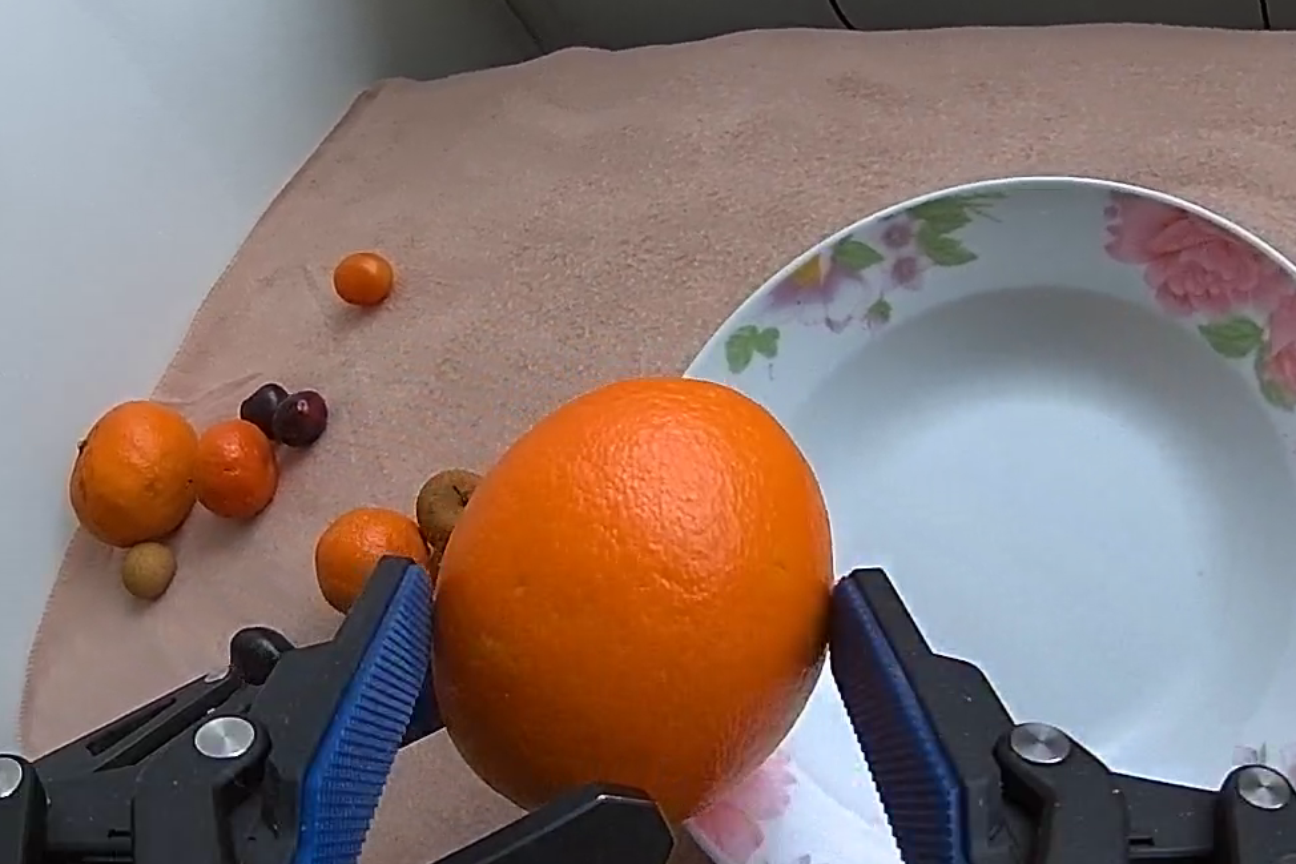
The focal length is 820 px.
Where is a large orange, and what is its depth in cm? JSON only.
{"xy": [635, 578], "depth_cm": 10.5}
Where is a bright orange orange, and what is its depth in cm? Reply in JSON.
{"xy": [133, 475], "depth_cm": 32.1}
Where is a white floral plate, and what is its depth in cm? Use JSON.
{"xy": [1117, 451], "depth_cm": 16.8}
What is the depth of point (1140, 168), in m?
0.207
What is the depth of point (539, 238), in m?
0.323
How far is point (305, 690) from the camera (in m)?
0.085
